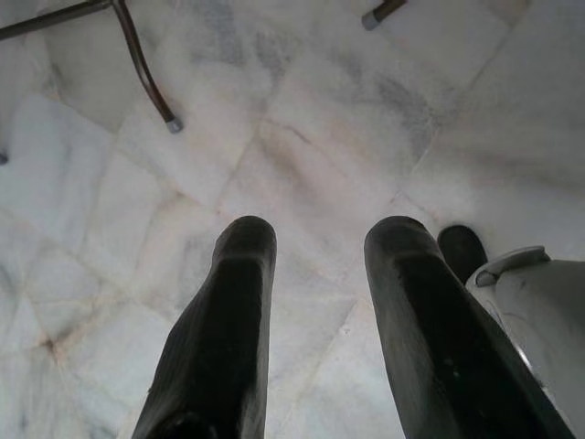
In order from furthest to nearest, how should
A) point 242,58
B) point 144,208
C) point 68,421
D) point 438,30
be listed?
1. point 68,421
2. point 144,208
3. point 242,58
4. point 438,30

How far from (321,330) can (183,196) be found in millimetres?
344

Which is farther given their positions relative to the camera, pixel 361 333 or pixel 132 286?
pixel 132 286

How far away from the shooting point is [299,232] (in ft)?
2.091

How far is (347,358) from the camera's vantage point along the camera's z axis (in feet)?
2.052

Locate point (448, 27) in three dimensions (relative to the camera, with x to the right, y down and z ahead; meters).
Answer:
(0.231, -0.287, 0.565)

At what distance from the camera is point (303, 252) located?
63.7cm

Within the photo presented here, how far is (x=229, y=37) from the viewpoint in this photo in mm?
652

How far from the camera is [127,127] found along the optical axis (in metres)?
0.720

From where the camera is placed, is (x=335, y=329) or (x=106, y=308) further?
(x=106, y=308)

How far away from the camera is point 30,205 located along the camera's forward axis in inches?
31.84

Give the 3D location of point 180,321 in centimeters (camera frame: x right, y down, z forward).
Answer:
(-2.7, 2.5, 9.0)

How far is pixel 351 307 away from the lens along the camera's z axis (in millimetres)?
620

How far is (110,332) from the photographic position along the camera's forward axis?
2.478 ft

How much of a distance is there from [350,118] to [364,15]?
16.3cm

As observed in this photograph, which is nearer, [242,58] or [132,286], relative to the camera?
[242,58]

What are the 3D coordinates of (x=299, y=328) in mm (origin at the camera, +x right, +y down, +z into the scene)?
(7, 191, 646)

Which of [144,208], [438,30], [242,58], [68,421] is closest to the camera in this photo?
[438,30]

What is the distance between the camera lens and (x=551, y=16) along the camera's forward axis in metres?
0.531

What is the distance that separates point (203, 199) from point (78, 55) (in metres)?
0.418

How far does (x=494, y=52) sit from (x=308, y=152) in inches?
12.33

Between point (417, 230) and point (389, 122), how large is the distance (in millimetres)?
533

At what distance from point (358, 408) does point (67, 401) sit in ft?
2.047
